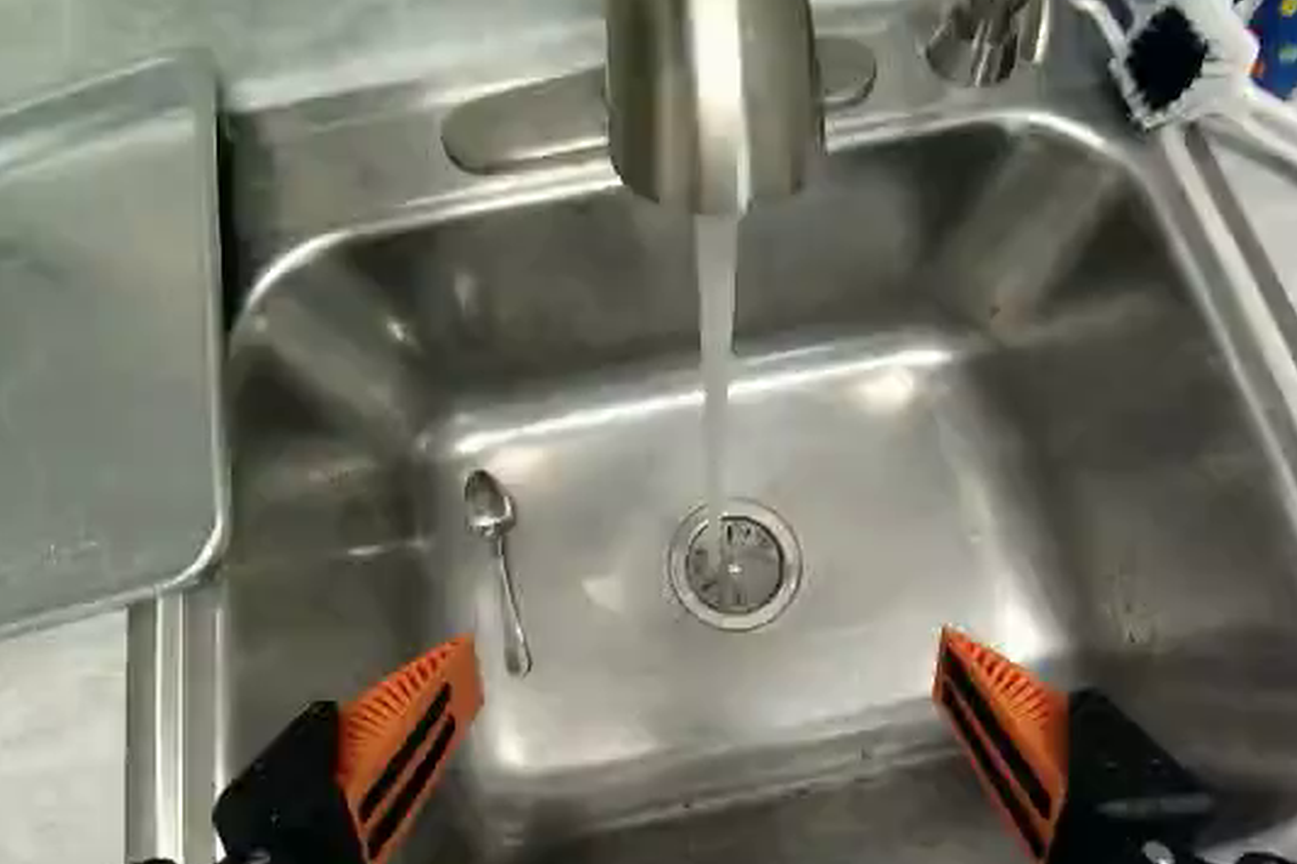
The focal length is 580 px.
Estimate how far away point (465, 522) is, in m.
0.492
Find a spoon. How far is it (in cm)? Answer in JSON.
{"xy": [487, 505], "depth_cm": 49.0}
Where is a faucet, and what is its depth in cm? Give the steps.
Pixel: (714, 66)
Endpoints: (607, 58), (816, 58)
Size in the image = 816 − 607 = 209 px
True size ≈ 4.6 cm
Distance from the camera = focal length × true size ÷ size in the image = 580 × 4.6 ÷ 209 = 12.8 cm
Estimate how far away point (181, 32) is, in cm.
31.9
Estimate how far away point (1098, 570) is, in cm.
43.2
